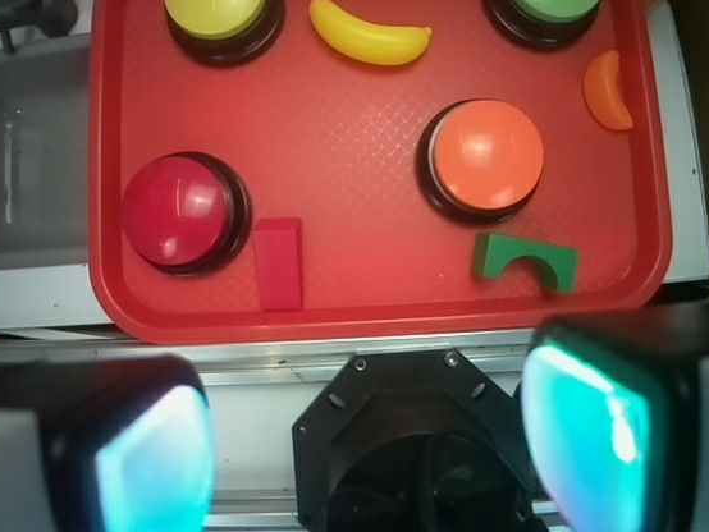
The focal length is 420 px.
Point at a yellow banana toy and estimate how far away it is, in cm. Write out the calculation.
Location: (367, 36)
Edge pixels: (311, 20), (423, 52)
Span in the image = sqrt((423 - 311)**2 + (52 - 20)**2) = 116 px
Real span ~ 8.5 cm
Distance from the camera = focal length * real span / span in the image = 420 * 8.5 / 116 = 30.8 cm
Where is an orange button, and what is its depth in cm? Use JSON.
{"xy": [486, 154], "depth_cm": 26.8}
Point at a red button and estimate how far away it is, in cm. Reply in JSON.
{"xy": [174, 210], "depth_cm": 26.3}
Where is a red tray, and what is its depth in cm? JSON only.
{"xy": [380, 302], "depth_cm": 29.8}
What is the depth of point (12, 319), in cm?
30.6
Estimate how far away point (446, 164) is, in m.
0.271
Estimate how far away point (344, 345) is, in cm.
29.6
